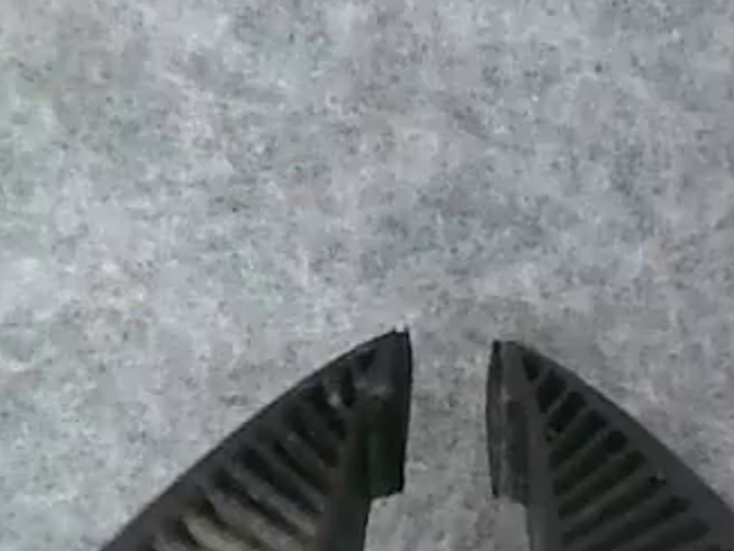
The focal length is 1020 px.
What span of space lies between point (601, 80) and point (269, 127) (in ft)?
0.160

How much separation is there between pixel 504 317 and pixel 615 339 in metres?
0.016

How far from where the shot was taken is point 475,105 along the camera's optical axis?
0.147 meters

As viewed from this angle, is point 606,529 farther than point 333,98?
No

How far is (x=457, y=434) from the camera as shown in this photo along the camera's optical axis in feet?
0.476

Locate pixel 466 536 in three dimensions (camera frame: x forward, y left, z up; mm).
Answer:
(145, -14, -36)

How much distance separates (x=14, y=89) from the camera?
149 millimetres

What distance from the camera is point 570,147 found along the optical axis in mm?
146

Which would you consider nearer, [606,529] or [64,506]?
[606,529]

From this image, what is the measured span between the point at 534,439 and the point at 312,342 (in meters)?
0.042

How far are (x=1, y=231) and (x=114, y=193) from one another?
0.015m

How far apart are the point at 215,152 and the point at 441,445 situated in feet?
0.171

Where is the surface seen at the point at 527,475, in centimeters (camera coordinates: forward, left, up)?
(11.5, -1.8, -2.2)

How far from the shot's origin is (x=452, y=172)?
0.147m

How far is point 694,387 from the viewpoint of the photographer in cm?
14.4

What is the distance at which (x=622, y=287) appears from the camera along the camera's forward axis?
5.71 inches

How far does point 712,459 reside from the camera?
0.472ft

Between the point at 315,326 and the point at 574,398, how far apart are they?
1.67 inches

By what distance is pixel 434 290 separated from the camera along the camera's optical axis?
0.146 meters

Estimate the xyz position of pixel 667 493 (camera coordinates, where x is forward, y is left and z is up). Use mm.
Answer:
(102, -30, -22)
